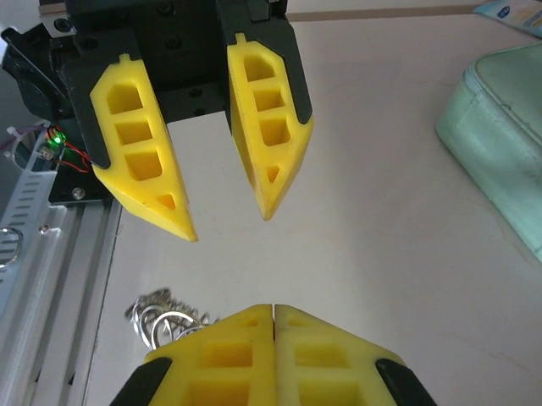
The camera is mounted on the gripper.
From the camera's viewpoint, is the surface at (516, 67) closer in than the surface at (237, 36)? Write 1 for yes and 0 for no.

0

The surface at (509, 171) to the surface at (104, 137), how far?

372 mm

I want the one farther from the camera, the surface at (124, 88) or the surface at (509, 171).

The surface at (509, 171)

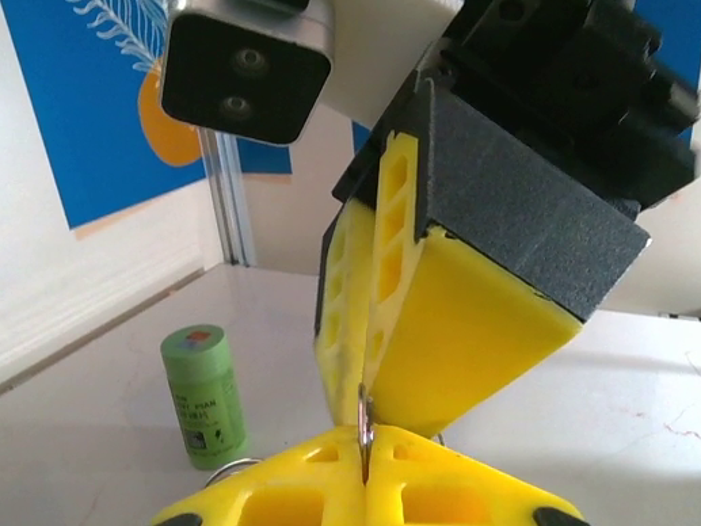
From the camera's viewpoint, is the surface at (526, 213) closer in than the surface at (328, 46)? Write 1 for yes and 0 for no.

1

The surface at (256, 179) to the surface at (610, 95), how far?

781 mm

I want the one farther from the camera, the surface at (505, 513) or the surface at (256, 179).

The surface at (256, 179)

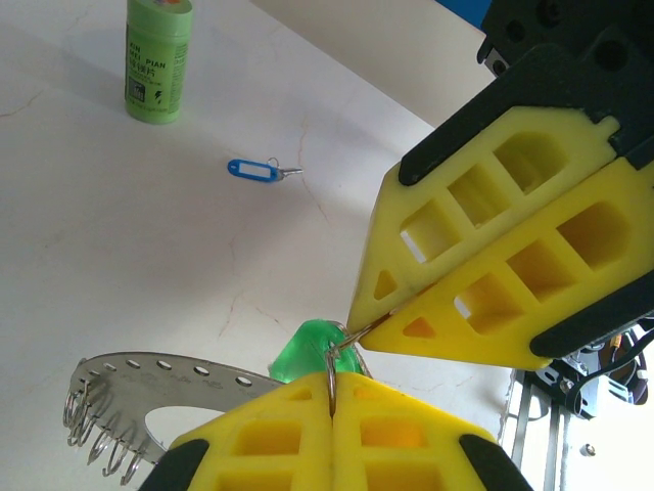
From the camera's viewpoint, is the surface at (546, 207) closer in than the surface at (399, 67)? Write 1 for yes and 0 for no.

1

The surface at (398, 306) to the surface at (460, 212), how far?

23 mm

I want the one farther from the camera, the surface at (460, 212) or the surface at (253, 138).

The surface at (253, 138)

